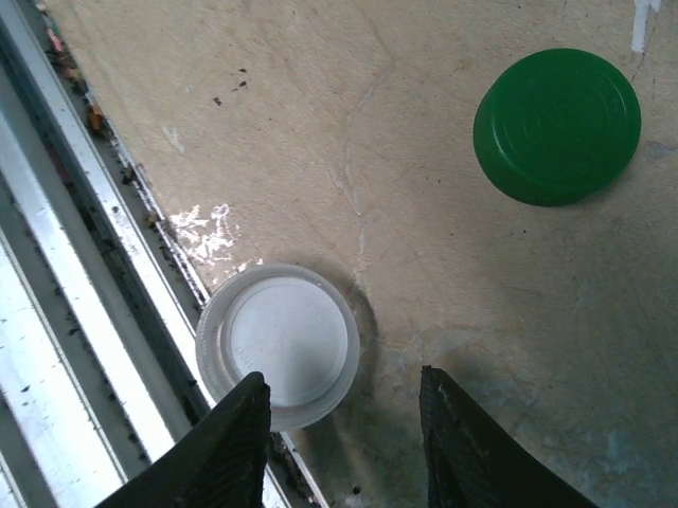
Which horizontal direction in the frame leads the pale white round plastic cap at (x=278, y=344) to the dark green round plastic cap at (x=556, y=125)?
right
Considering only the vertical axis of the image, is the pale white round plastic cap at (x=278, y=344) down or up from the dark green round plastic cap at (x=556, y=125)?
down
